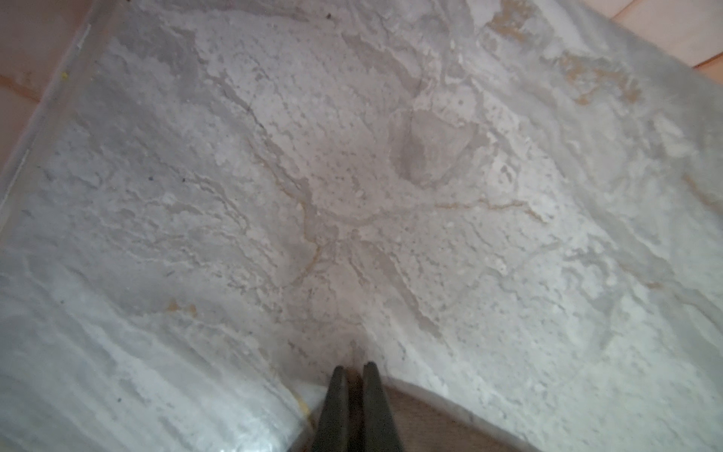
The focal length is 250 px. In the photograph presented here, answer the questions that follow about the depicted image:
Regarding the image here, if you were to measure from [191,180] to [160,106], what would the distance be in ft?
0.098

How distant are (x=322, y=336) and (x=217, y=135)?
8.4 cm

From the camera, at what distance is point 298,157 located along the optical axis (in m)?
0.101

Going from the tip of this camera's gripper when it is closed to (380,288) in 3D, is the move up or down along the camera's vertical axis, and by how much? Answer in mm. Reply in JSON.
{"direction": "up", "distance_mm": 30}

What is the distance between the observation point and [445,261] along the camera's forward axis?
0.103 metres

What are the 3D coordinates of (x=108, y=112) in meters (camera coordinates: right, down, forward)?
(-0.095, -0.044, 0.098)

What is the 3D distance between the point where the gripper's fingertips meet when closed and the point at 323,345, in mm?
16

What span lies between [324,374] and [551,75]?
14.8 centimetres

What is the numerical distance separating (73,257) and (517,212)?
0.175m

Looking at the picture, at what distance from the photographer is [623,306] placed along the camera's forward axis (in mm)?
106

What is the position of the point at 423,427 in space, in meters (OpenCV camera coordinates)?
(0.028, 0.072, 0.101)

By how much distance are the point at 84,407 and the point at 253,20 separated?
0.504ft

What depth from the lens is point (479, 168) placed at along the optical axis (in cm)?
10.4

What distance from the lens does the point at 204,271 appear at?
0.321 feet

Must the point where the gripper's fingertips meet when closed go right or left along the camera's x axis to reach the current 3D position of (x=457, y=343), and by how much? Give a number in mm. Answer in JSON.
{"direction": "right", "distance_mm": 43}

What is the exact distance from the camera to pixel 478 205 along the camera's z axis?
0.104 m

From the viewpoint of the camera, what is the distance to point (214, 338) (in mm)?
98

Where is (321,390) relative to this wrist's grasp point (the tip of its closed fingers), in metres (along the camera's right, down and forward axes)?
(-0.012, 0.007, 0.005)

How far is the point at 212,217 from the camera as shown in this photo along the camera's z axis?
0.098m

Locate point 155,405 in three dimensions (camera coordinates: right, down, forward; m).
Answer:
(-0.075, 0.061, 0.096)

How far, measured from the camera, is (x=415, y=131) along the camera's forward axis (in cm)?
10.3

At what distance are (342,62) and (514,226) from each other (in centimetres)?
9.4
